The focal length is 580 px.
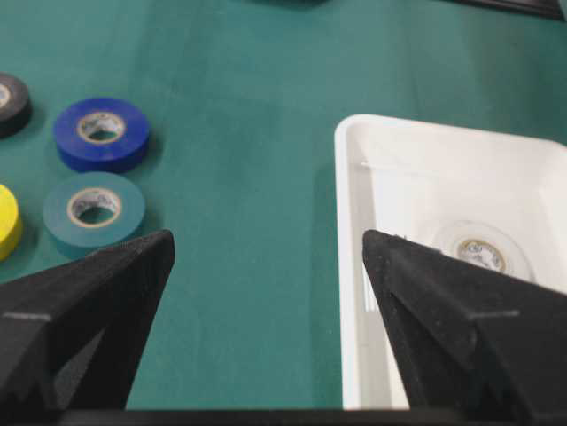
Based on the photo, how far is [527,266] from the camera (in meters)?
0.443

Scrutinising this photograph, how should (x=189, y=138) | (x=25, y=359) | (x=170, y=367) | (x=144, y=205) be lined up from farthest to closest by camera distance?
1. (x=189, y=138)
2. (x=144, y=205)
3. (x=170, y=367)
4. (x=25, y=359)

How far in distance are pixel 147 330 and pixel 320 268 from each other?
29.9cm

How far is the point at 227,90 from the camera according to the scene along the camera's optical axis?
1.767ft

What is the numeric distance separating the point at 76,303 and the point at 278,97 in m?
0.468

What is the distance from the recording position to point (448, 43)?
65.4 centimetres

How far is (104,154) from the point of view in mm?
441

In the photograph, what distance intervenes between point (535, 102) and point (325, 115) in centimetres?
23.9

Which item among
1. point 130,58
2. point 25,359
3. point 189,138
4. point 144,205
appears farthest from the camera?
point 130,58

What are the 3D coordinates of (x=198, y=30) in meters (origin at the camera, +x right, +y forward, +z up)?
(-0.084, 0.591, 0.196)

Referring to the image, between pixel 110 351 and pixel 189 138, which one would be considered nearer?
pixel 110 351

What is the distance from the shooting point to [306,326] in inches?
15.53

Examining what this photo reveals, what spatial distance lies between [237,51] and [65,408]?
50.9 centimetres

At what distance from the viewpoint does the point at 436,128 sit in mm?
481

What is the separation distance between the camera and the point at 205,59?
56.3cm

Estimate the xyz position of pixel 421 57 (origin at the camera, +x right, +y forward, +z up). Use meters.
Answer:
(0.153, 0.626, 0.179)

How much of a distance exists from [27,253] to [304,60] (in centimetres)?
33.3

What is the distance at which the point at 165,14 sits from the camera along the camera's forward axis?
0.600 metres

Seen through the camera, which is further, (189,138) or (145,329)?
(189,138)

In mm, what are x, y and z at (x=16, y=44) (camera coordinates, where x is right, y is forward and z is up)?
(-245, 531, 163)

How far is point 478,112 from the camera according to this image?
57.9 centimetres

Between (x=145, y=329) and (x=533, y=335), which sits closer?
(x=533, y=335)

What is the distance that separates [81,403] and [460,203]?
1.397 feet
